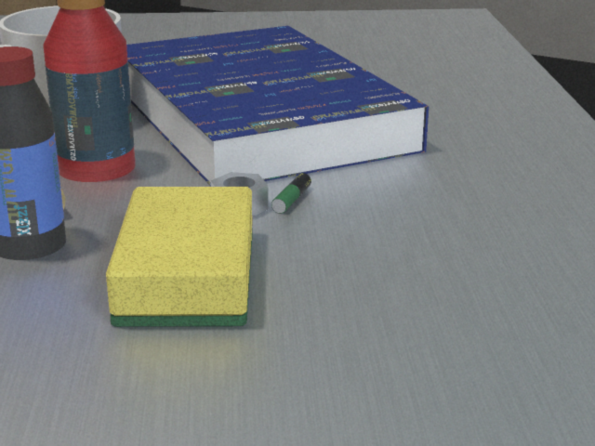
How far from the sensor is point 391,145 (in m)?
0.71

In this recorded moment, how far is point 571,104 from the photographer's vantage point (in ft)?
2.67

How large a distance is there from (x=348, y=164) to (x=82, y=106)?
18.5 centimetres

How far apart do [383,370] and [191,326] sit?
102 mm

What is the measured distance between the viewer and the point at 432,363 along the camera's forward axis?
1.562 feet

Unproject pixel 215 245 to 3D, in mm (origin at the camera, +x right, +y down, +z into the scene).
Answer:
(-43, 12, 517)

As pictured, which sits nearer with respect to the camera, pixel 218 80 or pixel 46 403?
pixel 46 403

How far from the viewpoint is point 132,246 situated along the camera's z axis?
516 millimetres

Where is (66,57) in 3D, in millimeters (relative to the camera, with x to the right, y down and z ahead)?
(-147, -105, 632)

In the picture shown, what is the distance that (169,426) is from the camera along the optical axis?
0.43 meters

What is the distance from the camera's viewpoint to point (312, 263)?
0.57 meters

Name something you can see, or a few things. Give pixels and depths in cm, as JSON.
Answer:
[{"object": "bottle", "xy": [89, 93], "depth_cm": 64.2}, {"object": "sponge", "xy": [182, 258], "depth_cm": 50.4}]

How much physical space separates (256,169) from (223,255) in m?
0.17

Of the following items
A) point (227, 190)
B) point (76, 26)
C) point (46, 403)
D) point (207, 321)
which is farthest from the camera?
point (76, 26)

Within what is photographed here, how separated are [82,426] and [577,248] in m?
0.31

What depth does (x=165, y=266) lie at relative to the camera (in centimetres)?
49.7

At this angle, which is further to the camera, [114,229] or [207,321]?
[114,229]

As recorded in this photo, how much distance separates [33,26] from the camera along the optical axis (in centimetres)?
77.5
